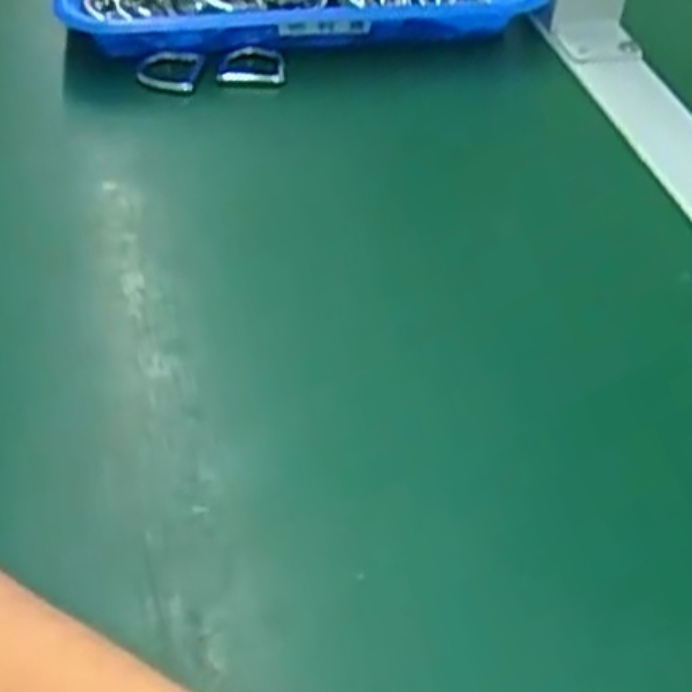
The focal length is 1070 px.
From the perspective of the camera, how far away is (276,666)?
12.27 inches

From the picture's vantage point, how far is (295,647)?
12.58 inches

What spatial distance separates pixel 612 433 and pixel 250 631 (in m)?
0.21

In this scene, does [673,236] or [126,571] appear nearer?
[126,571]

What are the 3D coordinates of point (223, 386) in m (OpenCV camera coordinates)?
(-0.044, 0.014, 0.380)

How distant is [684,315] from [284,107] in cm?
20.4

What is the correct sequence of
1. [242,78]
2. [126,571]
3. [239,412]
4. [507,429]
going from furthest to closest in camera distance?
[242,78] > [507,429] > [239,412] > [126,571]

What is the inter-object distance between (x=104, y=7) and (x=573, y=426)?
312mm

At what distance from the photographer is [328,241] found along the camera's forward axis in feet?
1.45

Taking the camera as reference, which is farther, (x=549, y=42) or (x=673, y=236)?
(x=549, y=42)

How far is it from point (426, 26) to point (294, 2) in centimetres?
6.8

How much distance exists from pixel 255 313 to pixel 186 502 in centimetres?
9.9

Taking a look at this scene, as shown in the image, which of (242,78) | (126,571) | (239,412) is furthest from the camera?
(242,78)

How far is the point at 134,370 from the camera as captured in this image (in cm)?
37.7

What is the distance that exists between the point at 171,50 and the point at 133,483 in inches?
9.87

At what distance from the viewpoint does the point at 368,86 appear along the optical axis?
0.52 metres

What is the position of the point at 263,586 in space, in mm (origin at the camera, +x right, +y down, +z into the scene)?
(-25, 71, 320)

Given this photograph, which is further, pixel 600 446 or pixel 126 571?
pixel 600 446

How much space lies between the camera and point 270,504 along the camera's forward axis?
34.2cm

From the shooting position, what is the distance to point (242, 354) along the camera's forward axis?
1.298 ft

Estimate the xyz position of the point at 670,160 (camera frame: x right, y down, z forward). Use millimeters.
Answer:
(152, -88, 509)

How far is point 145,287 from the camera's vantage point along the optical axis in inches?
16.04

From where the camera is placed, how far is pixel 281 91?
0.51m
